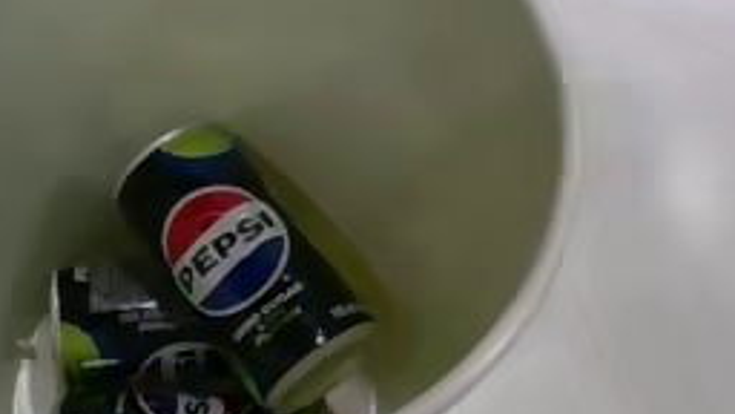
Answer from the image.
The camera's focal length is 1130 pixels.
In reality, the can at (245, 271) is five centimetres wide.
At full length, the can at (245, 271) measures close to eleven centimetres.
Relative to the camera, the can at (245, 271) sits at a depth of forty centimetres.
